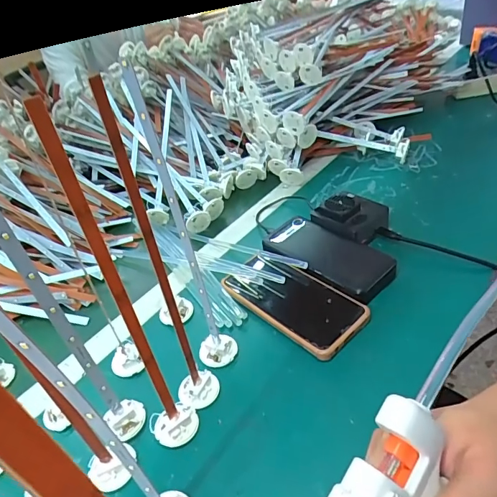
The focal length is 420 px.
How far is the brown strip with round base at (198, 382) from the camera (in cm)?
30.7
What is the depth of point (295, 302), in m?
0.456
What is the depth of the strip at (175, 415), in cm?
28.8
